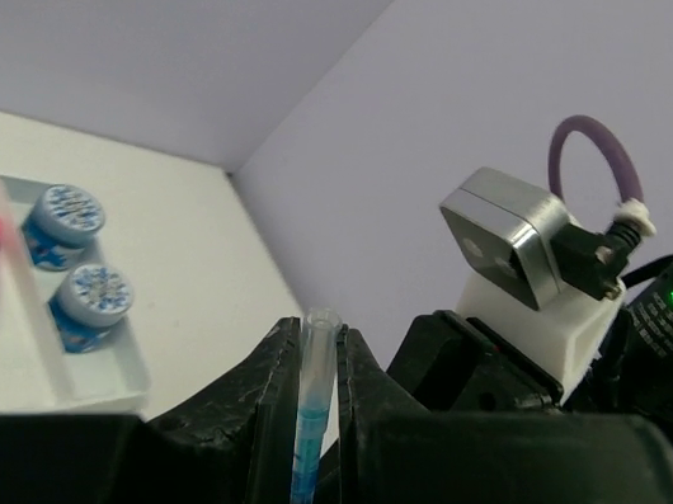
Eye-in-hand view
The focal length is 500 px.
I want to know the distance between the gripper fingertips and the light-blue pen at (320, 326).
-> 0.015 metres
